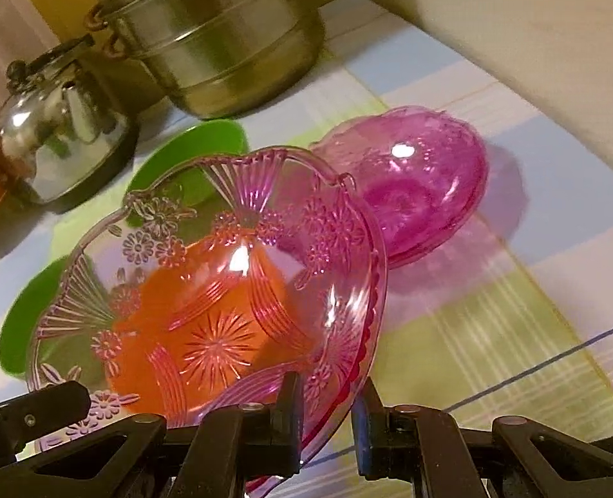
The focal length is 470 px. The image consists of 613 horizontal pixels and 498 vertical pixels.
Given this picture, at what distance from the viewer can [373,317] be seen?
142mm

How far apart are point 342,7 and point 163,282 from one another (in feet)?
2.351

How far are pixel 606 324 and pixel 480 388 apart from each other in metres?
0.096

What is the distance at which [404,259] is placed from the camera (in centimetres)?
32.4

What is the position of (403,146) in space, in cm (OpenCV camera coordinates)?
(8.9, -9.5, 43.4)

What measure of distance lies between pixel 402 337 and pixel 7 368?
38.5 cm

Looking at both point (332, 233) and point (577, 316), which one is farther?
point (577, 316)

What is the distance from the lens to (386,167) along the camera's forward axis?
1.439 feet

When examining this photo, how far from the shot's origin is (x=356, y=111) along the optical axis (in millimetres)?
545

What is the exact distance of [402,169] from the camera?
1.416 feet

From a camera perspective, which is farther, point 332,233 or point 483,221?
point 483,221

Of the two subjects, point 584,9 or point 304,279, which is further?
point 584,9

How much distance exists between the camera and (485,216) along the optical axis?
0.372 metres

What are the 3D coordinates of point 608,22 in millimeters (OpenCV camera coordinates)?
(207, -160, 260)

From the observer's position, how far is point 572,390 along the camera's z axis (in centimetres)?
25.8

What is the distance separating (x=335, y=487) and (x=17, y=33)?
5.828 ft

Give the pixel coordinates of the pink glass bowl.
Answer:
[412, 187]

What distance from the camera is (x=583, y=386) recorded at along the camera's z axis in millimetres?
255
